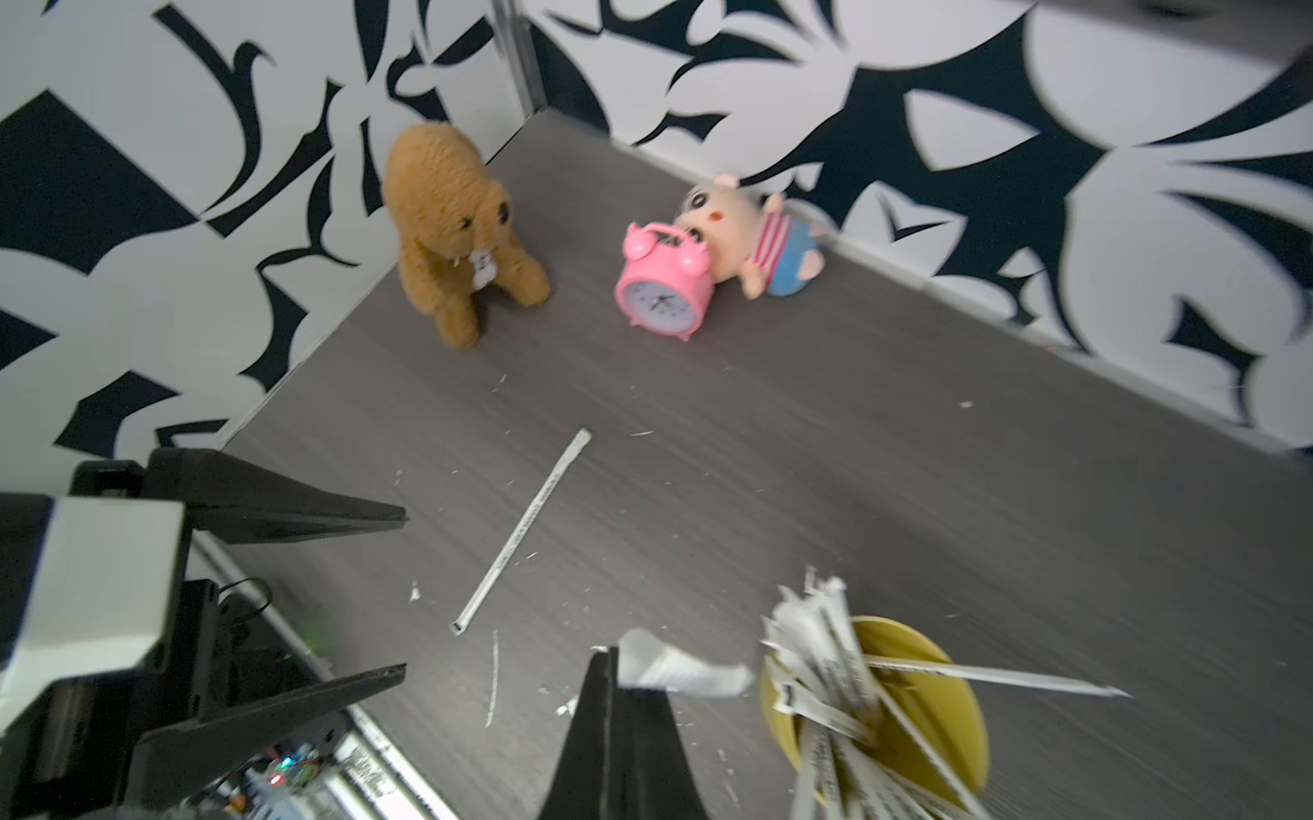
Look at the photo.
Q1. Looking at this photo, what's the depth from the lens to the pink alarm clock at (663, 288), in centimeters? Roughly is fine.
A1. 50

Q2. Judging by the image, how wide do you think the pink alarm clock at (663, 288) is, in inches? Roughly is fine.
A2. 4

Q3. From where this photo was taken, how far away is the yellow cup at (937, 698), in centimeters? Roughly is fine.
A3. 31

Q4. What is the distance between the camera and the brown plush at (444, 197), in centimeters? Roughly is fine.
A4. 42

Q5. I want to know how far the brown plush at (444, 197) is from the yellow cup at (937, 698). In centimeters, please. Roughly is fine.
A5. 54

